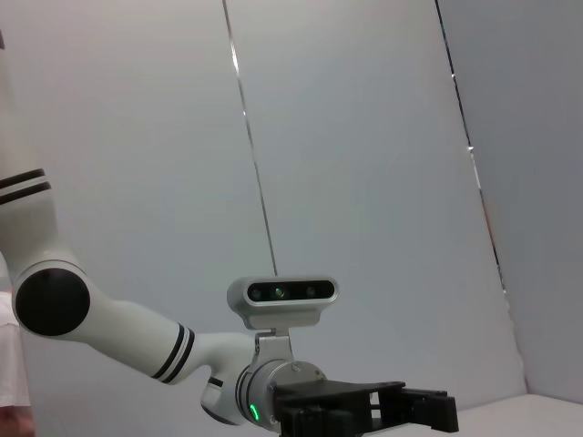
From the look of it, the surface at column 541, row 22 is 0.801 m from the camera.
From the look of it, the surface at column 148, row 241 is 0.880 m from the camera.
From the look of it, the surface at column 30, row 38 is 0.878 m from the camera.
From the look of it, the surface at column 463, row 127 is 1.028 m from the camera.
From the look of it, the surface at column 468, row 404 is 0.959 m from the camera.
From the look of it, the surface at column 240, row 233 is 0.914 m from the camera.
